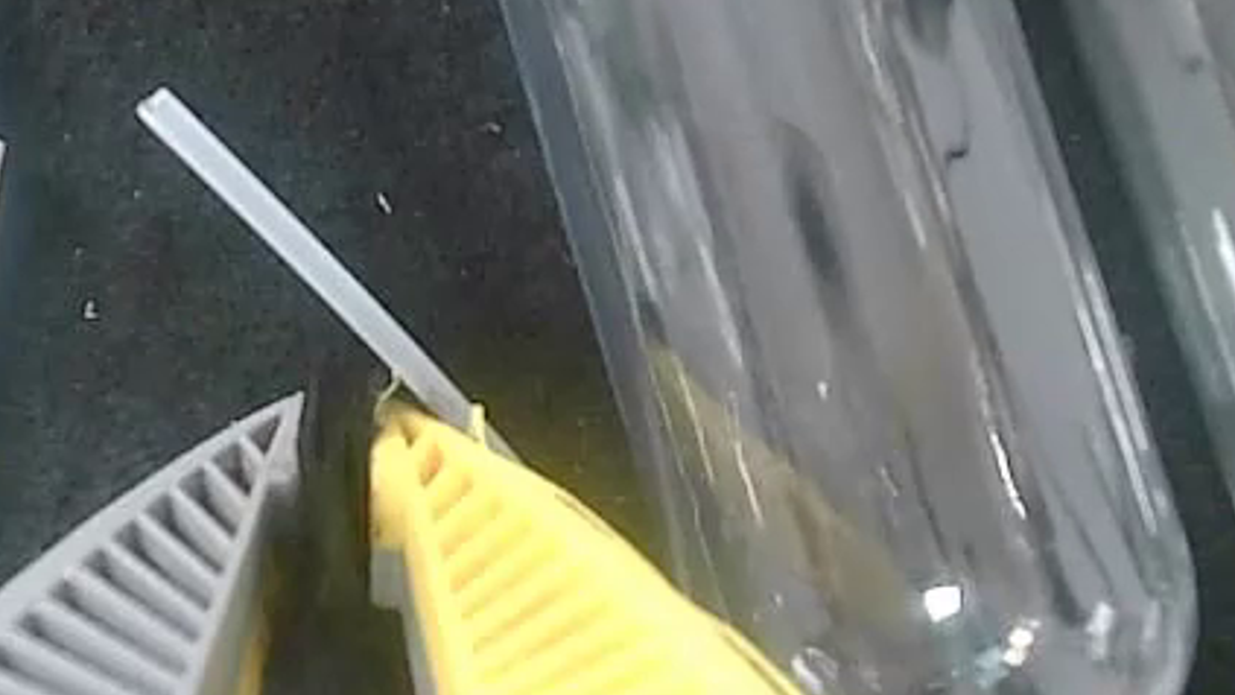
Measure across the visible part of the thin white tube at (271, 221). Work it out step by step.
Actual size: about 4.9 cm
Edges: (149, 99), (469, 419)
Apparent size = sqrt((469 - 149)^2 + (419 - 99)^2) = 453 px
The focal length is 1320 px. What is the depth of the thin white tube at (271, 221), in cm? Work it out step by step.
Distance = focal length * actual size / apparent size = 1320 * 4.9 / 453 = 14.3 cm
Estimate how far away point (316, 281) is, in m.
0.142
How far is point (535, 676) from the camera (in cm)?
9.7
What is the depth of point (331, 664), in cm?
13.7
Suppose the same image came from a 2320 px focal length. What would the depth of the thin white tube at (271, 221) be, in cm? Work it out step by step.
Distance = focal length * actual size / apparent size = 2320 * 4.9 / 453 = 25.1 cm
